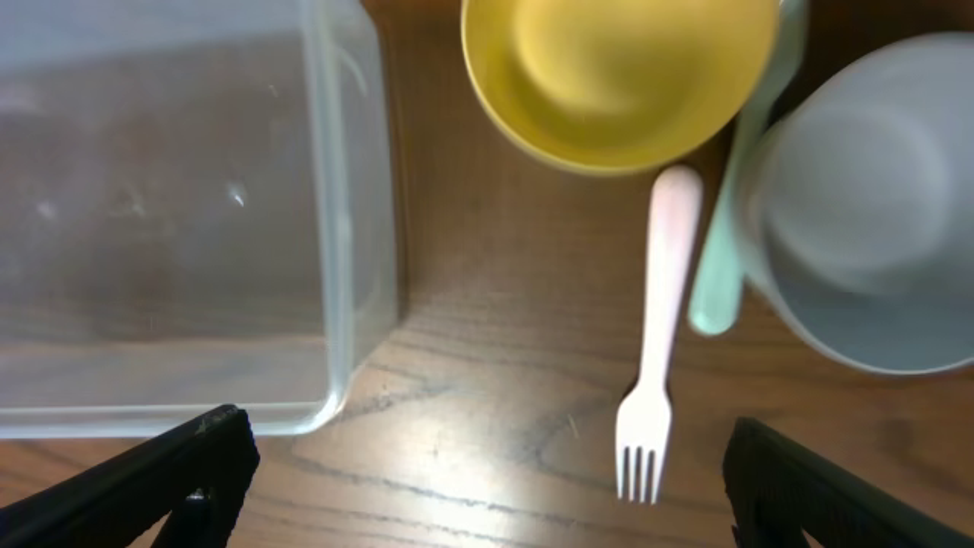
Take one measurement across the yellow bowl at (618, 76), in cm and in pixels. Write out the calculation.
Real size ≈ 10.5 cm
Edge pixels: (474, 87), (752, 87)
Apparent size = 752 − 474 = 278 px
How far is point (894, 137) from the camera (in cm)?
21.2
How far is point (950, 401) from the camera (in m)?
0.23
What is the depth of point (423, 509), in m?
0.27
